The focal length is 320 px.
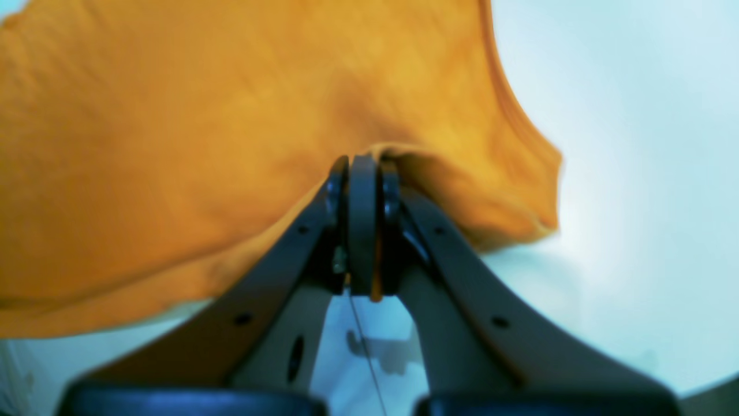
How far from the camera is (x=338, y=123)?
19.0cm

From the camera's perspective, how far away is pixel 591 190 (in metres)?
0.168

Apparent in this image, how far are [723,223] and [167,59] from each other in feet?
1.117

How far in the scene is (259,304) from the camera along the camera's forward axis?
6.1cm

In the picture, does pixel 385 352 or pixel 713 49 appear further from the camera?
pixel 385 352

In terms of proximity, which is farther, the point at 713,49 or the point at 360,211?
the point at 713,49

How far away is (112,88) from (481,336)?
288mm

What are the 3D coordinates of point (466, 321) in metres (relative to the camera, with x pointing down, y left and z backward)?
(0.021, -0.018, -0.058)

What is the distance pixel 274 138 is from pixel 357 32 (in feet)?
0.271

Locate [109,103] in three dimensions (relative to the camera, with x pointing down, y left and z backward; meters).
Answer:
(-0.076, 0.187, -0.225)

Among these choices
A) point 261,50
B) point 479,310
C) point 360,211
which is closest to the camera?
point 479,310

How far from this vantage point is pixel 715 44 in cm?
14.8

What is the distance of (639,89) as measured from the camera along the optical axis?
6.18 inches

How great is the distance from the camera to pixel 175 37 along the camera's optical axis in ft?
0.723

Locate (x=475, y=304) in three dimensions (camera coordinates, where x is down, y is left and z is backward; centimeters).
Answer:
(1.8, -2.0, -6.1)

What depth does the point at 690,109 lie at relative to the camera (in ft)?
0.495

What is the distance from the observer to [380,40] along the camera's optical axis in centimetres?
19.1

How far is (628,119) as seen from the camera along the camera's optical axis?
0.159 metres

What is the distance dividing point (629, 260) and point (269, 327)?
0.190m

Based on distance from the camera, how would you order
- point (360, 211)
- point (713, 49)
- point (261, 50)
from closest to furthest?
point (360, 211) → point (713, 49) → point (261, 50)

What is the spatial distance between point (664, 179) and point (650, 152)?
0.050 feet

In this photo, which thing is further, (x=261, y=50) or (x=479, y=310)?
(x=261, y=50)

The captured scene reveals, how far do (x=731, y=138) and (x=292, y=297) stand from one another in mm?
210
